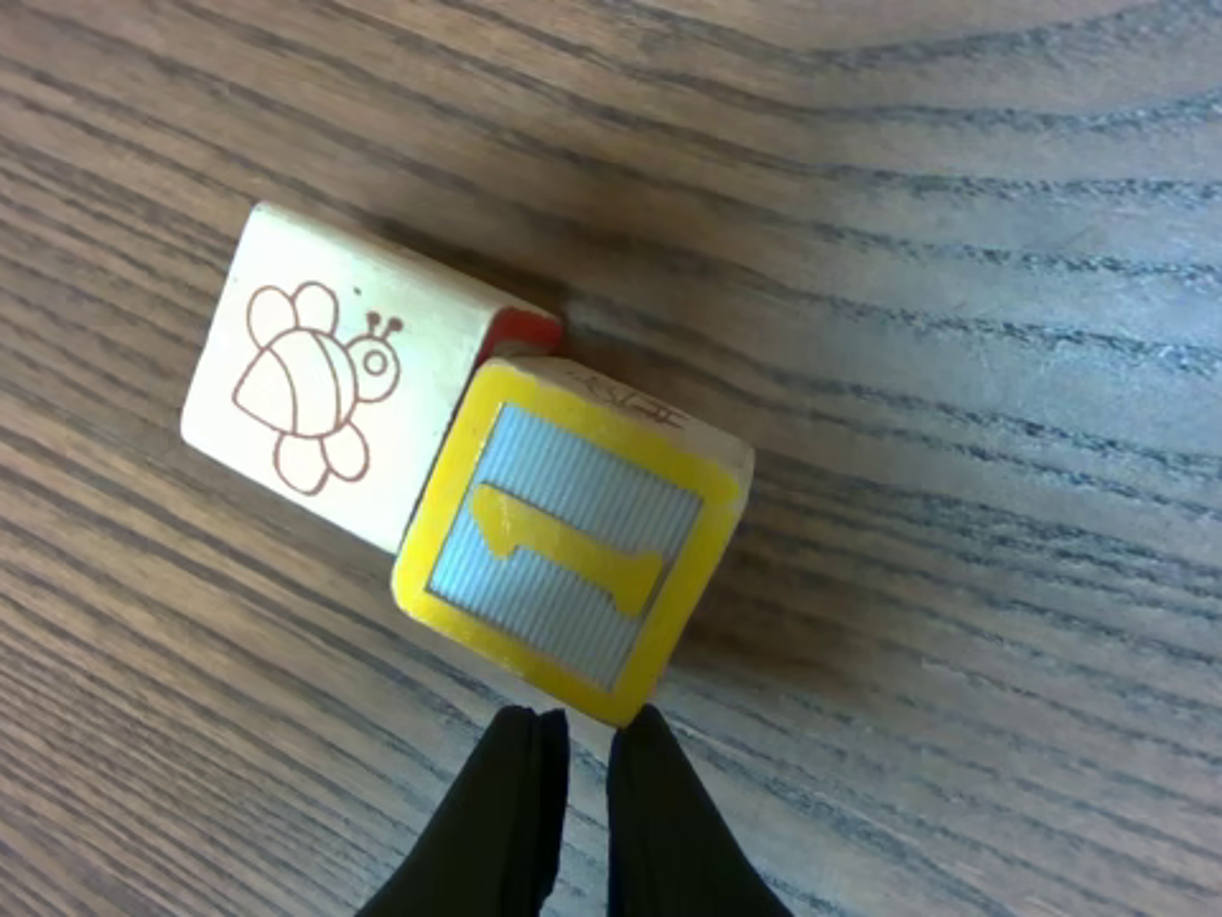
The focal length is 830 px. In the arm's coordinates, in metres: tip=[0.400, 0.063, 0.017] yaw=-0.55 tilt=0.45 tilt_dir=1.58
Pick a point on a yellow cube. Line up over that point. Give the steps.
Yellow cube: pixel (568, 541)
Going straight down, the gripper lands at: (591, 686)
Gap right in the picture ≈ 0.005 m, after correcting for the viewing angle (in raw pixels, the point is left of the landing spot)
Gap up in the picture ≈ 0.026 m
Picture right, in the arm's axes = (cos(yaw), sin(yaw)) = (cos(-0.55), sin(-0.55)) = (0.853, -0.523)
Picture up, in the arm's axes = (-sin(yaw), cos(yaw)) = (0.523, 0.853)
Move = gap right × picture right + gap up × picture up = 0.005 × (0.853, -0.523) + 0.026 × (0.523, 0.853) = (0.018, 0.020) m
Target = tip + move = (0.400, 0.063) + (0.018, 0.020) = (0.418, 0.083) m
Length of the move = √(0.018² + 0.020²) = 0.027 m
Lined up before the move (within 0.02 m)? 0.027 ≥ 0.02, so no
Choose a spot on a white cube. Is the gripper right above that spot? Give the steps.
White cube: pixel (306, 383)
Going straight down, the gripper lands at: (591, 686)
Gap right in the picture ≈ -0.024 m
Gap up in the picture ≈ 0.041 m
Picture right, in the arm's axes = (cos(yaw), sin(yaw)) = (cos(-0.55), sin(-0.55)) = (0.853, -0.523)
Picture up, in the arm's axes = (-sin(yaw), cos(yaw)) = (0.523, 0.853)
Move = gap right × picture right + gap up × picture up = -0.024 × (0.853, -0.523) + 0.041 × (0.523, 0.853) = (0.001, 0.048) m
Target = tip + move = (0.400, 0.063) + (0.001, 0.048) = (0.401, 0.111) m
Length of the move = √(0.001² + 0.048²) = 0.048 m
Lined up (within 0.02 m)? 0.048 ≥ 0.02, so no
